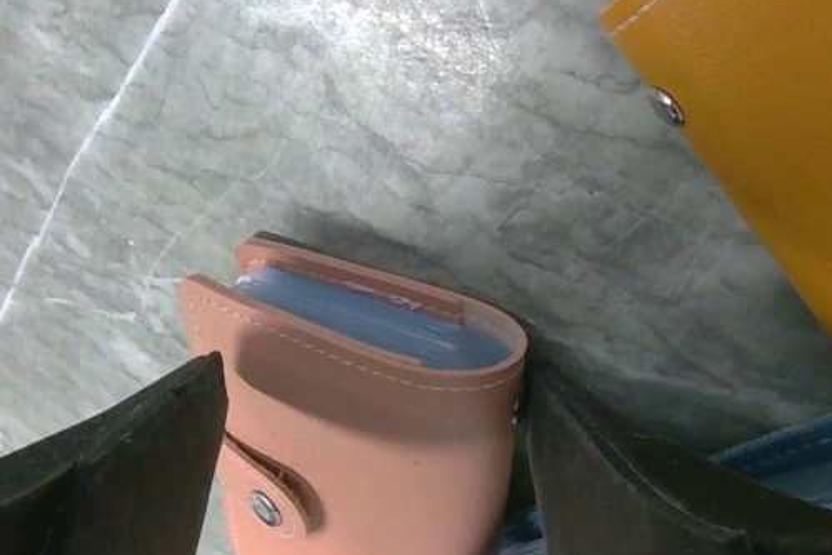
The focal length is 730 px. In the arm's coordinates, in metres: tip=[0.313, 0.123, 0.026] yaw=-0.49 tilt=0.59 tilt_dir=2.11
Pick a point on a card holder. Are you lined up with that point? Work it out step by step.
Card holder: at (369, 435)
Where the gripper would land: (372, 372)
Error right in the picture ≈ 0.007 m
Error up in the picture ≈ -0.007 m
Picture right, in the arm's axes = (cos(yaw), sin(yaw)) = (cos(-0.49), sin(-0.49)) = (0.882, -0.471)
Picture up, in the arm's axes = (-sin(yaw), cos(yaw)) = (0.471, 0.882)
Move = error right × picture right + error up × picture up = 0.007 × (0.882, -0.471) + (-0.007) × (0.471, 0.882) = (0.003, -0.009) m
Goal = tip + move = (0.313, 0.123) + (0.003, -0.009) = (0.316, 0.114) m
Length of the move = √(0.003² + (-0.009)²) = 0.009 m
Lined up (within 0.02 m)? 0.009 < 0.02, so yes
